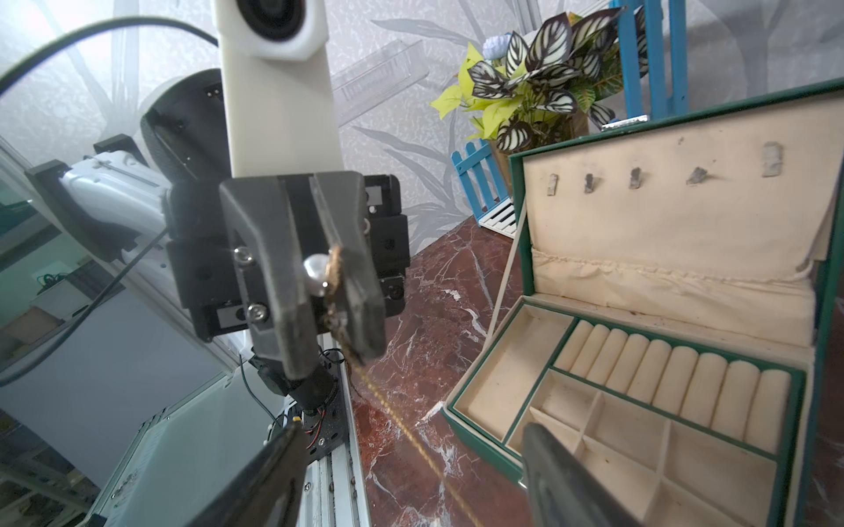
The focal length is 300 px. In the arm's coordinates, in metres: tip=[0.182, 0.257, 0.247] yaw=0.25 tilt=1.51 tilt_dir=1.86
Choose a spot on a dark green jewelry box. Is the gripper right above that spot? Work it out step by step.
Dark green jewelry box: at (704, 266)
Spot straight below the gripper: (414, 434)
Gap right in the image ≈ 0.200 m
Gap up in the image ≈ 0.162 m
Image right, in the arm's axes = (cos(yaw), sin(yaw)) = (cos(0.25), sin(0.25)) = (0.969, 0.247)
Image up, in the arm's axes = (-sin(yaw), cos(yaw)) = (-0.247, 0.969)
Move = gap right × image right + gap up × image up = 0.200 × (0.969, 0.247) + 0.162 × (-0.247, 0.969) = (0.154, 0.206) m
New position = tip + move = (0.182, 0.257) + (0.154, 0.206) = (0.336, 0.463) m
Length of the move = √(0.154² + 0.206²) = 0.257 m
Lined up (within 0.02 m)? 0.257 ≥ 0.02, so no
